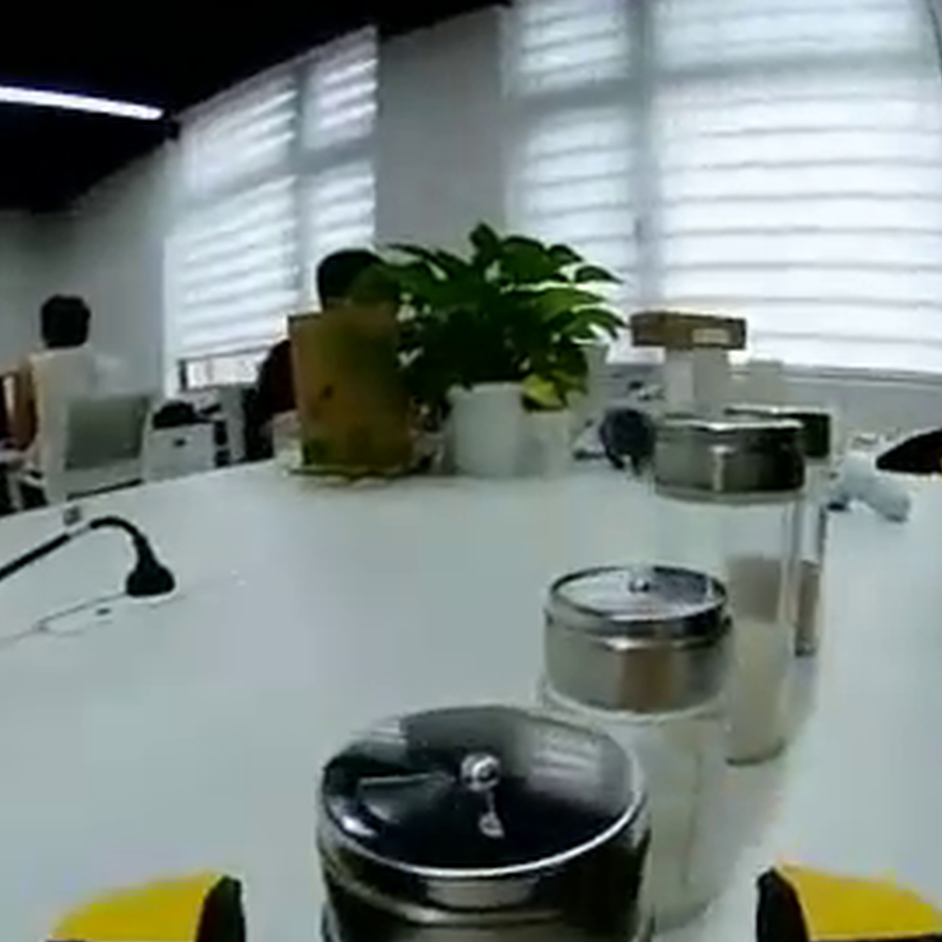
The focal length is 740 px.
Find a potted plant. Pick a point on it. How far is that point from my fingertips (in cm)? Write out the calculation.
Where the fingertips would meet: at (493, 841), depth ≈ 12.4 cm
Potted plant: at (502, 320), depth ≈ 94.6 cm
Ahead = object depth - fingertip depth = 94.6 - 12.4 = 82.2 cm
Right of the fingertips ≈ -0.5 cm
Down from the fingertips ≈ -36.6 cm
Straight-line distance = √(ahead² + right² + down²) = √(82.2² + (-0.5)² + (-36.6)²) = 90.0 cm
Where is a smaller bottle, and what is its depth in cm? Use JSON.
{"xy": [635, 635], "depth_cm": 15.0}
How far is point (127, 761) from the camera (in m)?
0.25
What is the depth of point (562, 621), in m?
0.16
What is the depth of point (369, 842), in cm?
8.1
